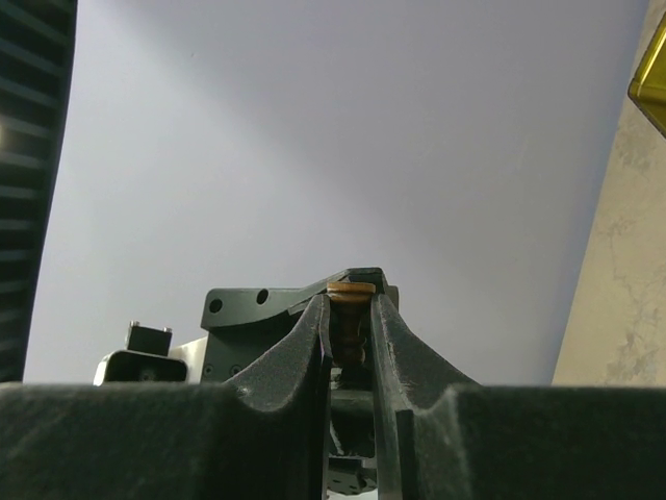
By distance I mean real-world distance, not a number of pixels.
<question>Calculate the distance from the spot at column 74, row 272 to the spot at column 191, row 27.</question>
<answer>18.8in</answer>
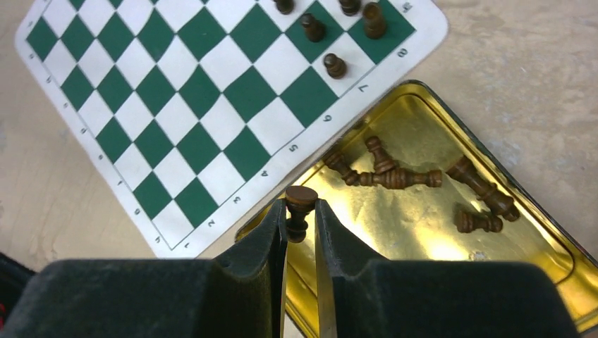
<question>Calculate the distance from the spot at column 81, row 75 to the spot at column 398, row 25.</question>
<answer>12.8in</answer>
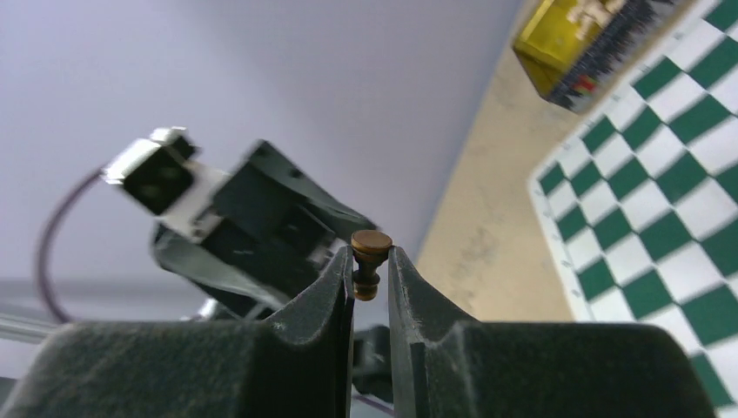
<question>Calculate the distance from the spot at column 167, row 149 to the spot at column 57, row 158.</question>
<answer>22.2in</answer>
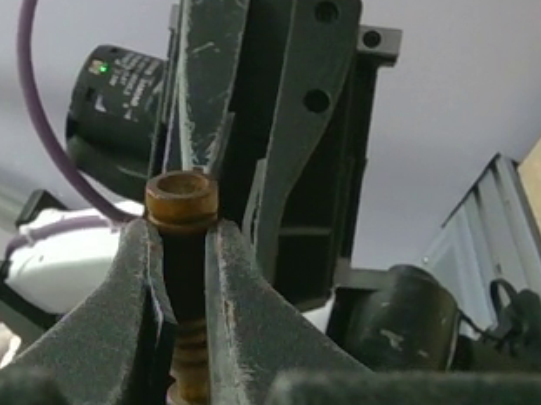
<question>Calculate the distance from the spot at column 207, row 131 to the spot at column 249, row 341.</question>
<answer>5.3in</answer>
